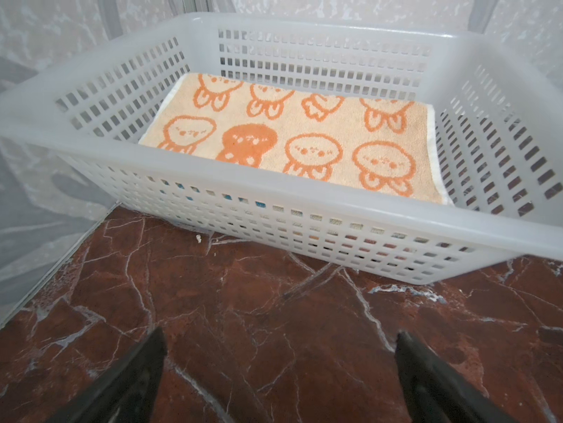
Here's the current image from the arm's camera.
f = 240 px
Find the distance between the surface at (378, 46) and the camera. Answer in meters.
0.264 m

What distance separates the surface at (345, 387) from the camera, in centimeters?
14.5 cm

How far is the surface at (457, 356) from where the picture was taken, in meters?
0.155 m

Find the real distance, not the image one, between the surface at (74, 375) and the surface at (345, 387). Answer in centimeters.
17.0 cm

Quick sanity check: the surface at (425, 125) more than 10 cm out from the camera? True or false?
true

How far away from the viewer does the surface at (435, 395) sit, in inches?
2.8 in

